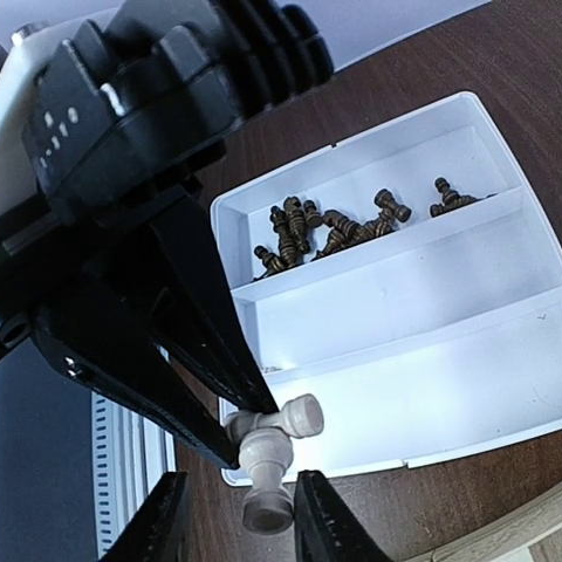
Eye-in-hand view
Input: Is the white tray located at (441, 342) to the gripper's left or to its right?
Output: Right.
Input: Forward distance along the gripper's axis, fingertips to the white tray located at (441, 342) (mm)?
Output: ~155 mm.
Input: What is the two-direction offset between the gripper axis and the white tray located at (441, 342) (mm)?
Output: Right 146 mm, down 58 mm.
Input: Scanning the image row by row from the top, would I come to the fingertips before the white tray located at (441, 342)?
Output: No.
